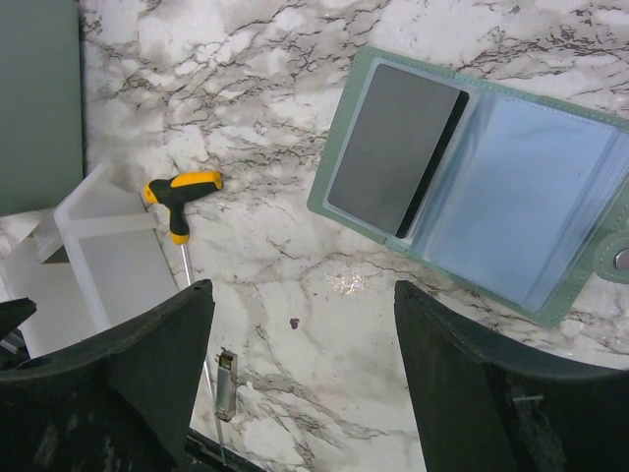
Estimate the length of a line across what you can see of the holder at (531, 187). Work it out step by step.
True span ≈ 10.3 cm
Edges: (452, 274), (505, 87)
Span in pixels = √((505 − 452)² + (274 − 87)²) = 194 px
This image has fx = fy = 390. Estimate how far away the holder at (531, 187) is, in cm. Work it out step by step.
Depth = focal length × true span ÷ span in pixels = 390 × 10.3 ÷ 194 = 20.7 cm
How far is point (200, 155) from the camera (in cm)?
30.3
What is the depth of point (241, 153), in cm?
28.3
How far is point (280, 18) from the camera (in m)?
0.251
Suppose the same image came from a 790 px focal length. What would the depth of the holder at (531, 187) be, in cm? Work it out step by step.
Depth = focal length × true span ÷ span in pixels = 790 × 10.3 ÷ 194 = 41.9 cm
